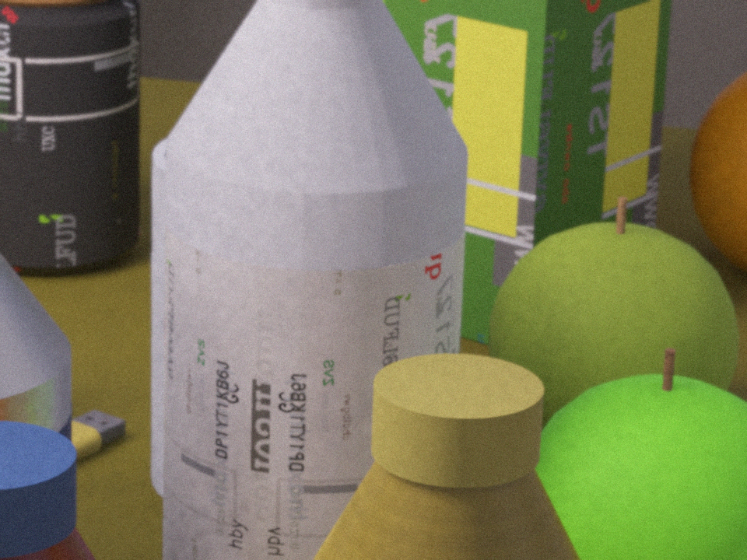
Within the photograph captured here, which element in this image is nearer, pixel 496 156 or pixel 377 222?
pixel 377 222

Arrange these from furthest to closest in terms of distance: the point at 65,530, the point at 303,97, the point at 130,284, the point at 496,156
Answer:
1. the point at 130,284
2. the point at 496,156
3. the point at 303,97
4. the point at 65,530

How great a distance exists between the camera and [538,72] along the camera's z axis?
78.3 centimetres

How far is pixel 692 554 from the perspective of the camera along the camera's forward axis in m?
0.606

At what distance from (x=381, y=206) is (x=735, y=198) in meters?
0.306

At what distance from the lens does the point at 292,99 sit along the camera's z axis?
22.43 inches

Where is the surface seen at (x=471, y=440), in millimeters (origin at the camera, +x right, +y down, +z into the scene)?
(17, 28, 450)

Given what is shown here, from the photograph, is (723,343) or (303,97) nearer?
(303,97)

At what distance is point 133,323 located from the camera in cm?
83.1

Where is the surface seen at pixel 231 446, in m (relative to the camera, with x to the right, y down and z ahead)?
(-0.032, 0.037, 0.590)

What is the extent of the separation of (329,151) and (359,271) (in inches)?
1.08

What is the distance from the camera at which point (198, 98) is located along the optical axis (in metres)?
0.589

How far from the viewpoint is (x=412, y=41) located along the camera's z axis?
81.0cm

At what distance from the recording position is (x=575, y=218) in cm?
81.8

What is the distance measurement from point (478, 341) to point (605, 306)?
0.396 ft

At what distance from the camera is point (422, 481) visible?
454 millimetres

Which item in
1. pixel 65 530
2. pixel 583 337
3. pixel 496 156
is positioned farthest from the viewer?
pixel 496 156

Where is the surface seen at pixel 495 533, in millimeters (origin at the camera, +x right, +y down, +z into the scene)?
(21, 44, 455)

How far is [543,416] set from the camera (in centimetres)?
72.1

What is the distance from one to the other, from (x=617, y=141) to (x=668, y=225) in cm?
11.8

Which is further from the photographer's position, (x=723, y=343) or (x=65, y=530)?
(x=723, y=343)

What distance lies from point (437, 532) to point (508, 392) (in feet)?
0.091

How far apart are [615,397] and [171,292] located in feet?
0.364
